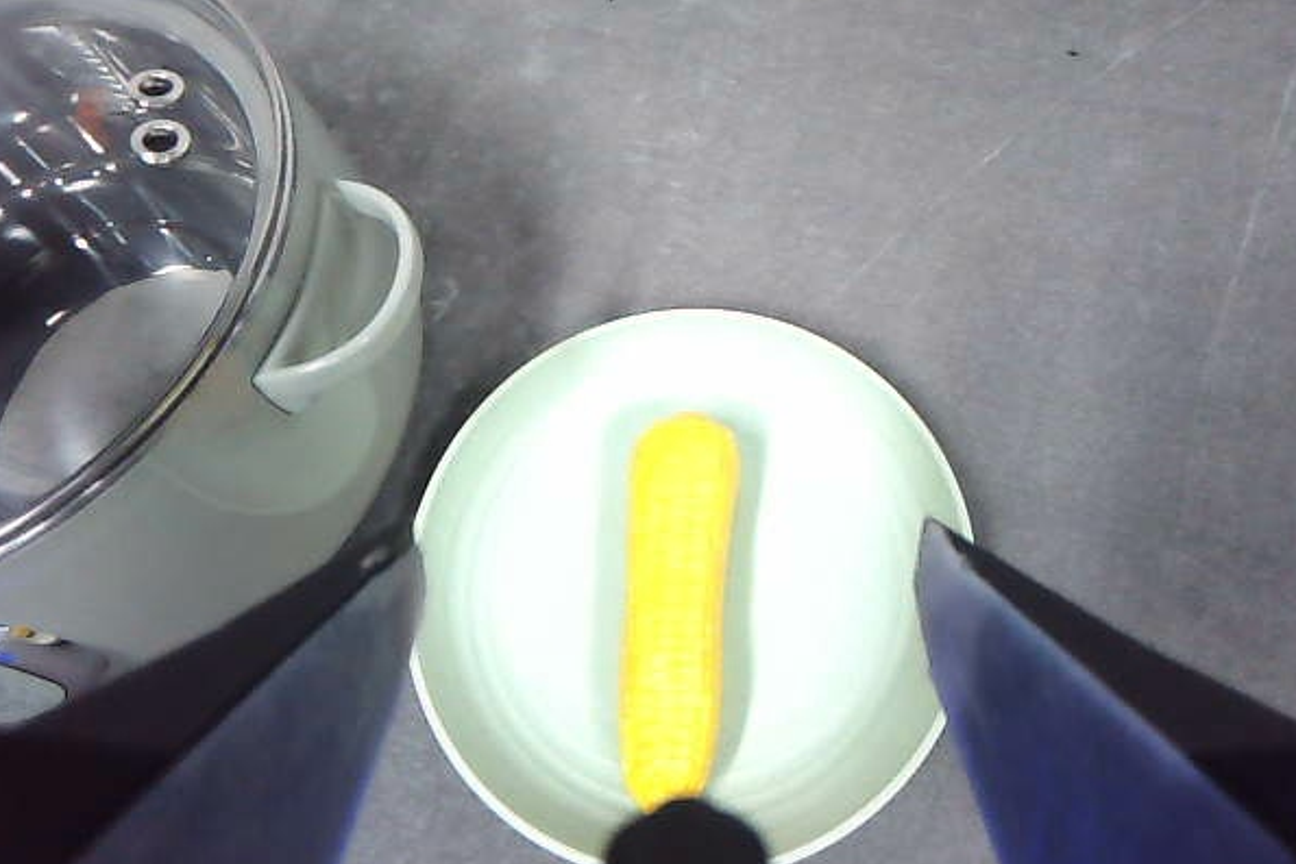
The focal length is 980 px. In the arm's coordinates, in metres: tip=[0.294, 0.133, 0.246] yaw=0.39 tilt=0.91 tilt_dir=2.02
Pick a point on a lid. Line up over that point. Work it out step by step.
Lid: pixel (118, 103)
Going straight down, the gripper lands at: (715, 783)
Error right in the picture ~ -0.226 m
Error up in the picture ~ 0.234 m
Picture right, in the arm's axes = (cos(yaw), sin(yaw)) = (cos(0.39), sin(0.39)) = (0.925, 0.380)
Picture up, in the arm's axes = (-sin(yaw), cos(yaw)) = (-0.380, 0.925)
Move = error right * picture right + error up * picture up = -0.226 * (0.925, 0.380) + 0.234 * (-0.380, 0.925) = (-0.298, 0.131) m
Goal = tip + move = (0.294, 0.133) + (-0.298, 0.131) = (-0.004, 0.264) m
Length of the move = sqrt((-0.298)**2 + 0.131**2) = 0.326 m
Lined up before the move (within 0.02 m)? 0.326 >= 0.02, so no
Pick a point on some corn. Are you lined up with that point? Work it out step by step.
Corn: pixel (685, 473)
Going straight down, the gripper lands at: (715, 783)
Error right in the picture ~ -0.008 m
Error up in the picture ~ 0.095 m
Picture right, in the arm's axes = (cos(yaw), sin(yaw)) = (cos(0.39), sin(0.39)) = (0.925, 0.380)
Picture up, in the arm's axes = (-sin(yaw), cos(yaw)) = (-0.380, 0.925)
Move = error right * picture right + error up * picture up = -0.008 * (0.925, 0.380) + 0.095 * (-0.380, 0.925) = (-0.043, 0.085) m
Goal = tip + move = (0.294, 0.133) + (-0.043, 0.085) = (0.251, 0.218) m
Length of the move = sqrt((-0.043)**2 + 0.085**2) = 0.095 m
Lined up (within 0.02 m)? 0.095 >= 0.02, so no
